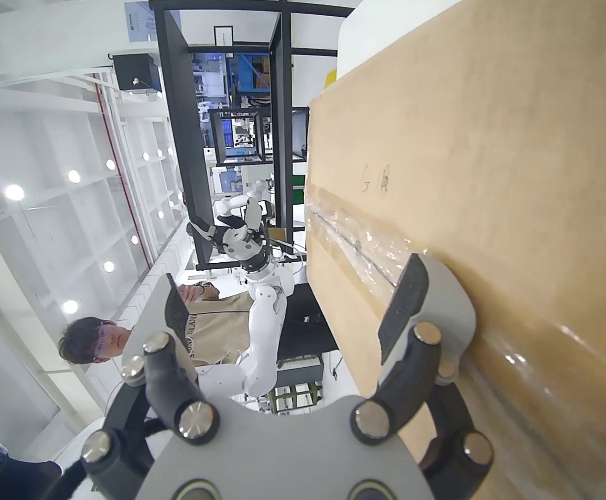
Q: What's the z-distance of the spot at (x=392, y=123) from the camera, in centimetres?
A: Measured from the camera, the spot at (x=392, y=123) is 12.1 cm away.
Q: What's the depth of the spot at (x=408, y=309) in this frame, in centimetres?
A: The camera is separated from the spot at (x=408, y=309) by 8.6 cm.
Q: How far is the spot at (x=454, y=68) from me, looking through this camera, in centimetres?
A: The distance from the camera to the spot at (x=454, y=68) is 8.2 cm.
